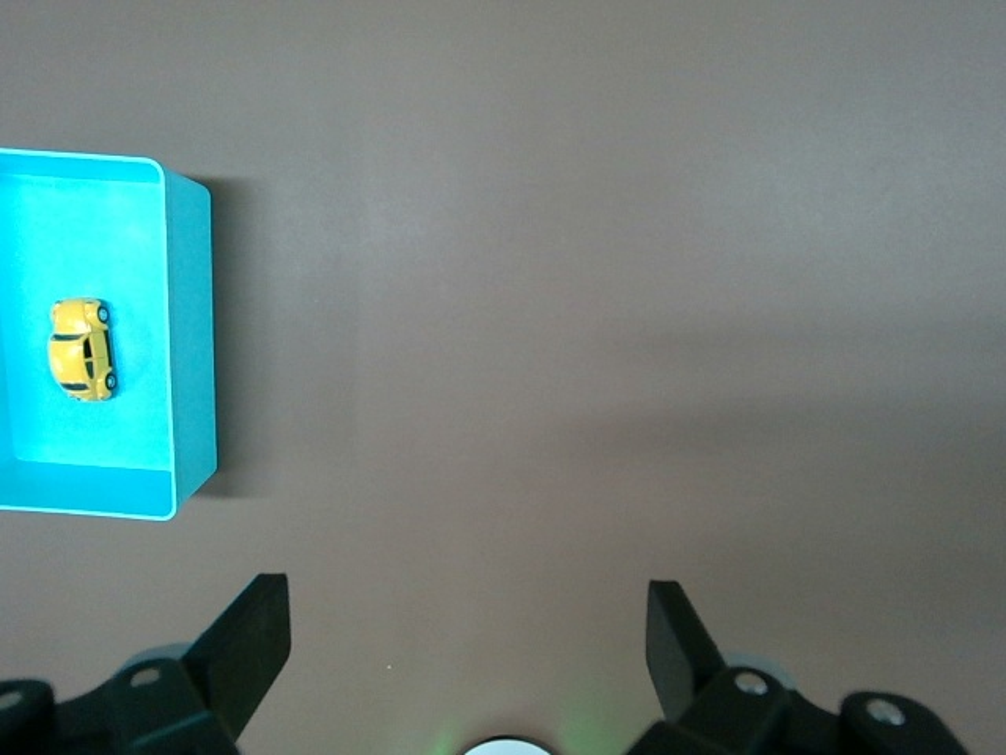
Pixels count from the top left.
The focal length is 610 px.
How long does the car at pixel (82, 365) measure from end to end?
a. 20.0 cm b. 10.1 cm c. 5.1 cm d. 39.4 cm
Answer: b. 10.1 cm
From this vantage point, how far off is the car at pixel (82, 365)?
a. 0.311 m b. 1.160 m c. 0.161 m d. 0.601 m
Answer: d. 0.601 m
